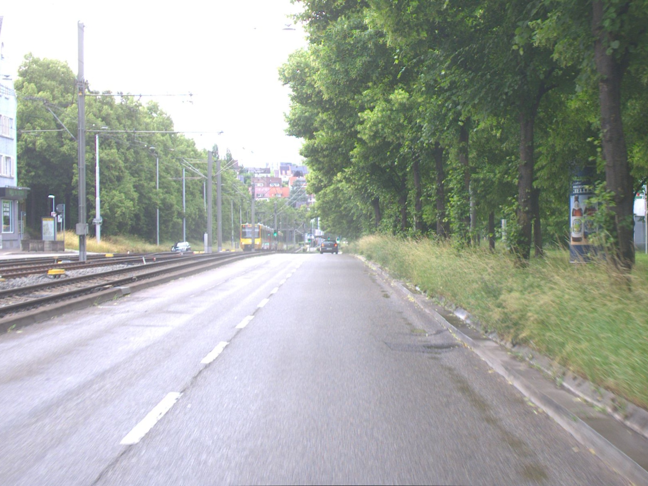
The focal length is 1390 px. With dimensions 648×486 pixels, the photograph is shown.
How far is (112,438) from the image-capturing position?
10270 mm

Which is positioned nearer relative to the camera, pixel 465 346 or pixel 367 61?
pixel 465 346

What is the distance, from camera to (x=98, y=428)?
1074cm

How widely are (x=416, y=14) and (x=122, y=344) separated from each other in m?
6.52

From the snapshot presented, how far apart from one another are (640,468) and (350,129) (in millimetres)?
47253

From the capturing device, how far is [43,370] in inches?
584

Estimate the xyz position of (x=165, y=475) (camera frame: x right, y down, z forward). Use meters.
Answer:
(-0.99, 1.44, 8.67)

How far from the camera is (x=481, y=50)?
87.7 ft

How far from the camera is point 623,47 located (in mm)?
16224

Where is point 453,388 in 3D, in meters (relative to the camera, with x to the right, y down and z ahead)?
(1.29, 1.43, 13.75)

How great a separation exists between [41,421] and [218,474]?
2.56 meters

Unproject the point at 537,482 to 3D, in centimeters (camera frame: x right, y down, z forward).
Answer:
(135, 150, 876)

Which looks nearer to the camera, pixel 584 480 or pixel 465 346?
pixel 584 480

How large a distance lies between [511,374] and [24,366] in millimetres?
5312

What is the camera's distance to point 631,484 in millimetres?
8476

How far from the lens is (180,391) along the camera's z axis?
13.1m

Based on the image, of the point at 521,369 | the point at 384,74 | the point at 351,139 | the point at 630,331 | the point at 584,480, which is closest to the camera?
the point at 584,480

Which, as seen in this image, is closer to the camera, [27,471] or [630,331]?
[27,471]

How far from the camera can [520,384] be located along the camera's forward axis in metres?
13.7

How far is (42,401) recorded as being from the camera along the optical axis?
40.2 feet

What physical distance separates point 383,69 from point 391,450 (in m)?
19.6

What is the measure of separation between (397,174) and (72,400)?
5396 centimetres

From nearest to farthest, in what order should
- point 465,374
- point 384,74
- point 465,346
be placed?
point 465,374 < point 465,346 < point 384,74
